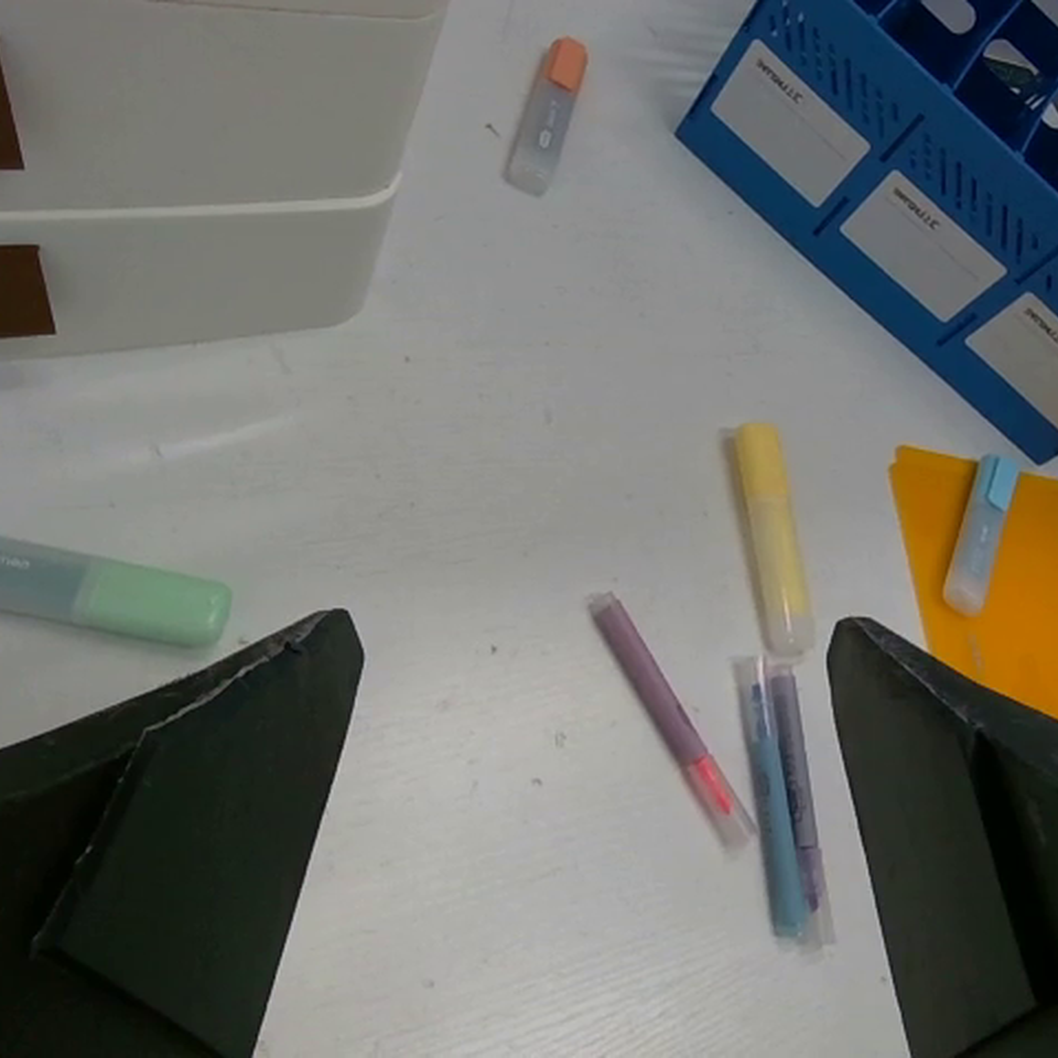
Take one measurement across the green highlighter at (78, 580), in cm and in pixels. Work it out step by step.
Physical size ≈ 2.3 cm
Edge pixels: (70, 622), (83, 557)
Apparent size = √((83 - 70)² + (622 - 557)²) = 66 px
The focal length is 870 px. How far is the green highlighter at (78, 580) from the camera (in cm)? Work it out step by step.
Depth = focal length · physical size / apparent size = 870 · 2.3 / 66 = 30.3 cm
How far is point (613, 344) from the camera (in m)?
0.45
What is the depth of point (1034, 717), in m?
0.10
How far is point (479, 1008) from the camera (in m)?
0.30
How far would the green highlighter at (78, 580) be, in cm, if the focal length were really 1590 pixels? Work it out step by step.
Depth = focal length · physical size / apparent size = 1590 · 2.3 / 66 = 55.4 cm
